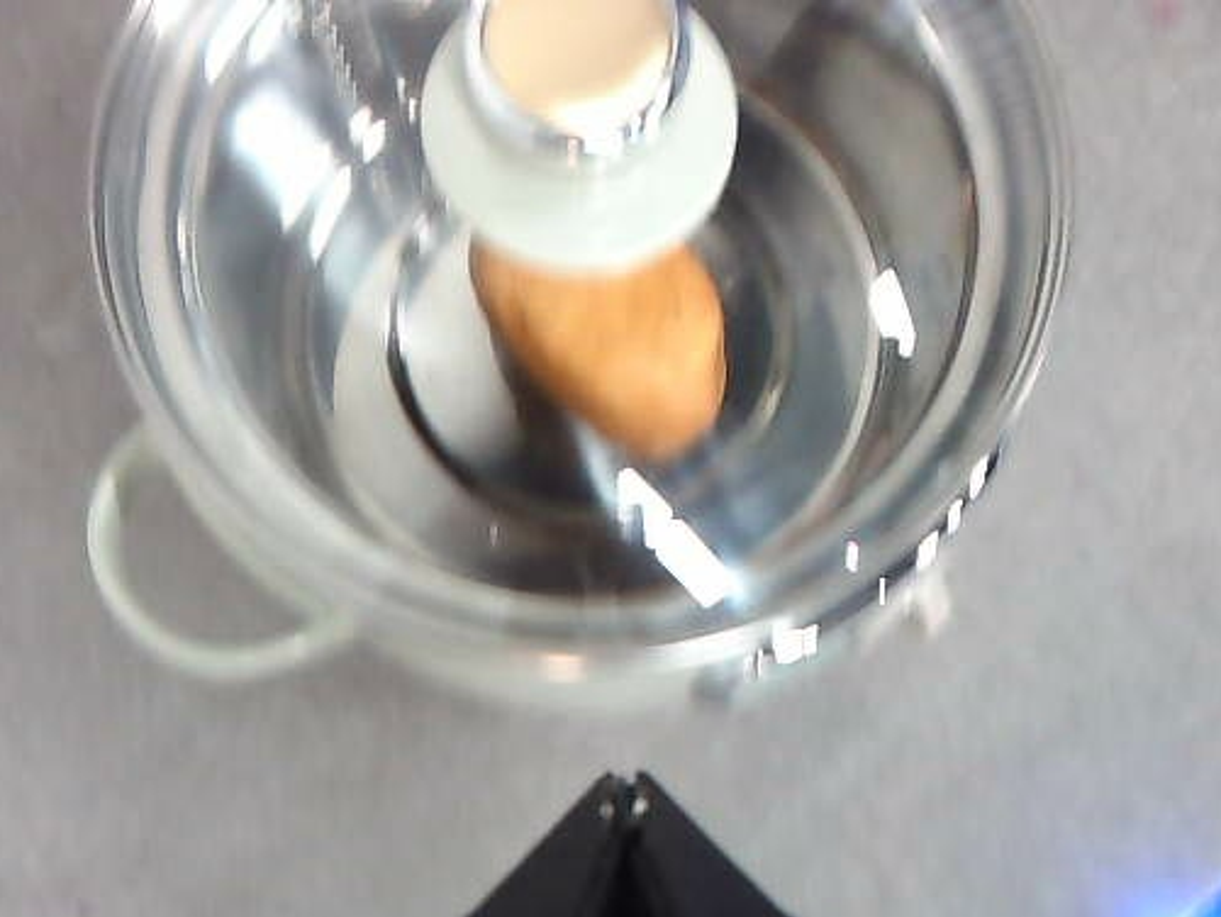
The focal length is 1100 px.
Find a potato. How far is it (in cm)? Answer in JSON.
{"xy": [600, 345], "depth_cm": 30.3}
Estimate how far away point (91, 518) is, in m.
0.412
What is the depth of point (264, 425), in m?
0.290
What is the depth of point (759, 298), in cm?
37.7
